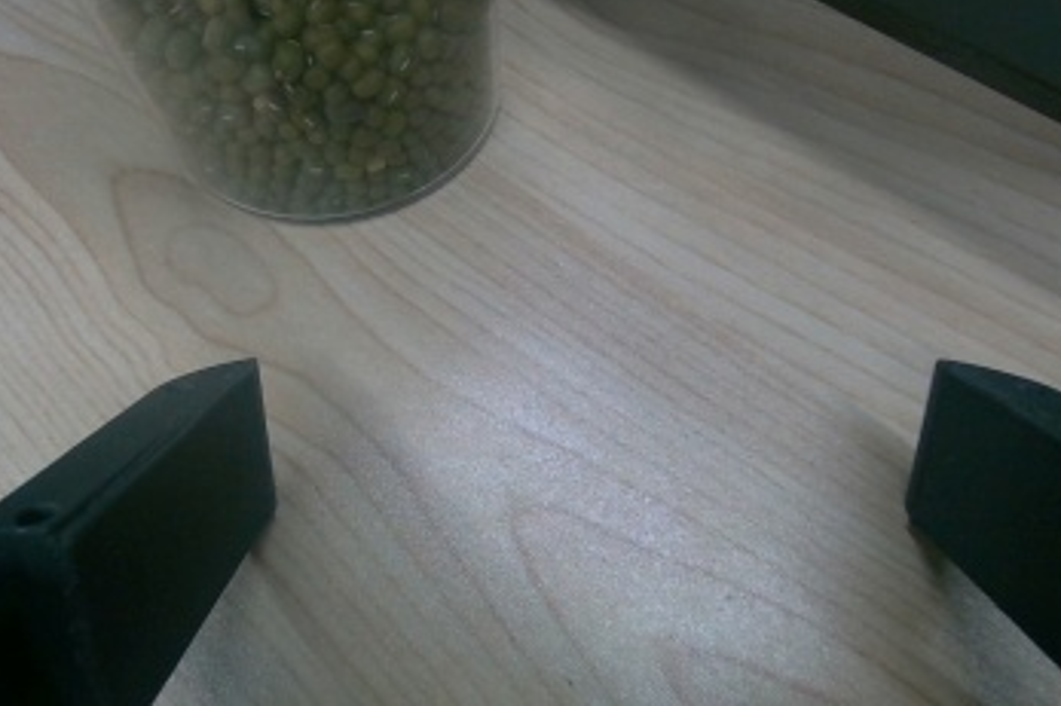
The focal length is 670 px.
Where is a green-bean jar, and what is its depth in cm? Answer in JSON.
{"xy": [313, 71], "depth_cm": 8.9}
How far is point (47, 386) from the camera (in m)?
0.10
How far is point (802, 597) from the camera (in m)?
0.08
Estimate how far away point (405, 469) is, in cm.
9.3
